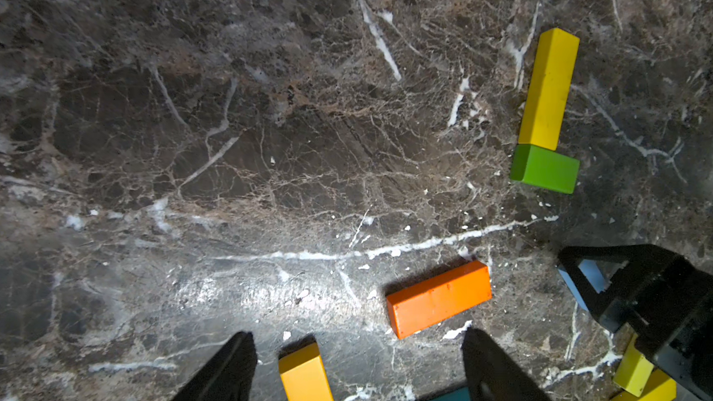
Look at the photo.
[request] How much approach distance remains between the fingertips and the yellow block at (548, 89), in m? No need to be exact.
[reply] 0.18 m more.
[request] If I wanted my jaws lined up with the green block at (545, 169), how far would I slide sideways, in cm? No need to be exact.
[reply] Close to 16 cm right.
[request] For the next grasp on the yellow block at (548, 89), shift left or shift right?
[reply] Looks like right.
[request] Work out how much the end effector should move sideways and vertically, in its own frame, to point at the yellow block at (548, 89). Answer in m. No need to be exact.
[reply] Shift 0.16 m right and 0.05 m up.
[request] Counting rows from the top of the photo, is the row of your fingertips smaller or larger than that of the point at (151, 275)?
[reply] The row number is larger for the fingertips.
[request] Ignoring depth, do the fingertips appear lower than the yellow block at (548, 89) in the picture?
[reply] Yes.
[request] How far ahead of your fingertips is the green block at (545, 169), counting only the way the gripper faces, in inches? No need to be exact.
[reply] Approximately 6 in.
